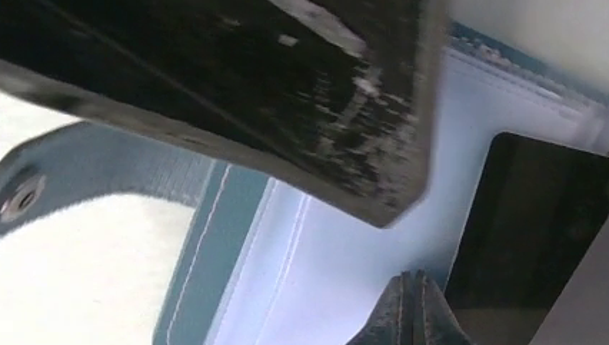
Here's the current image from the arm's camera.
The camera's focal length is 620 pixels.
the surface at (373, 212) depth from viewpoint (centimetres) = 11.0
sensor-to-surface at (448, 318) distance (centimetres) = 10.8
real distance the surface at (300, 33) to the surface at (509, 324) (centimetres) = 11.1
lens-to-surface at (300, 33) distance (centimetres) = 8.3
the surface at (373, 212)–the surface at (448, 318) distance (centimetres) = 2.4
